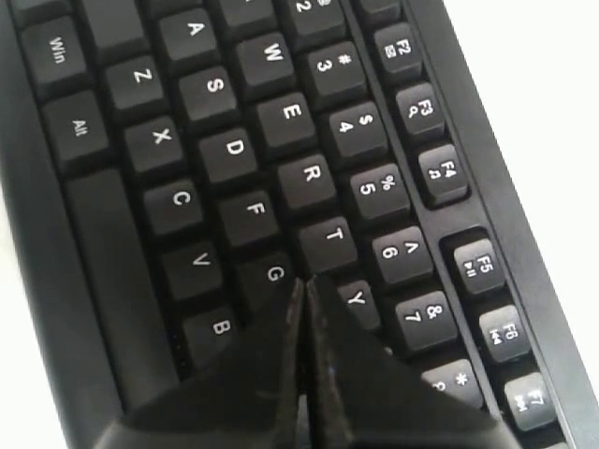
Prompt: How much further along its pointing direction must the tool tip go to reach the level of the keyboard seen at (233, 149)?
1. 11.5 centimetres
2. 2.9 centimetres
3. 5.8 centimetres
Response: 2.

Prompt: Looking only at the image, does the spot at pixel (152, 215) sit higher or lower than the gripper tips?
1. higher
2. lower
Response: 1.

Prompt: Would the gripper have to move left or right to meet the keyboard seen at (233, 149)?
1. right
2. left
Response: 2.

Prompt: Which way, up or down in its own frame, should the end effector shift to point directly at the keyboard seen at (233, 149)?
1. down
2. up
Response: 2.

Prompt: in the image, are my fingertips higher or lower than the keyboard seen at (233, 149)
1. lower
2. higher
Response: 1.

